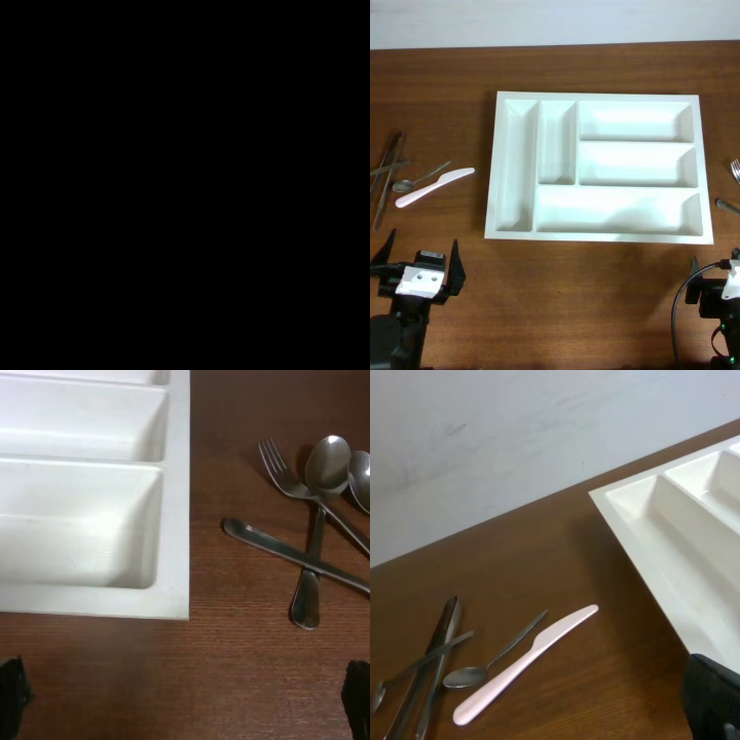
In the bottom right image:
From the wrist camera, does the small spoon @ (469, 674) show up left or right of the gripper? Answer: Left.
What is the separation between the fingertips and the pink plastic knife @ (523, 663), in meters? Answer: 0.230m.
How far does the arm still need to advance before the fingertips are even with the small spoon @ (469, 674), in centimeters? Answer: 17.6cm.
